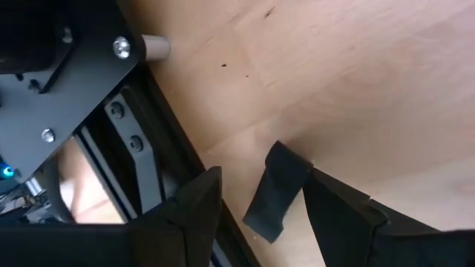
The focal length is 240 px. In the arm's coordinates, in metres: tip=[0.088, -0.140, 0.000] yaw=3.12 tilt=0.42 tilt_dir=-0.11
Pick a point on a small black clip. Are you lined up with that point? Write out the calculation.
Small black clip: at (278, 188)
Spot straight below the gripper: (264, 174)
Error right in the image ≈ 0.007 m
Error up in the image ≈ -0.005 m
Image right, in the arm's axes = (cos(yaw), sin(yaw)) = (cos(3.12), sin(3.12)) = (-1.000, 0.022)
Image up, in the arm's axes = (-sin(yaw), cos(yaw)) = (-0.022, -1.000)
Move = error right × image right + error up × image up = 0.007 × (-1.000, 0.022) + (-0.005) × (-0.022, -1.000) = (-0.007, 0.005) m
New position = tip + move = (0.088, -0.140) + (-0.007, 0.005) = (0.081, -0.135) m
Length of the move = √((-0.007)² + 0.005²) = 0.009 m
Lined up (within 0.02 m)? 0.009 < 0.02, so yes
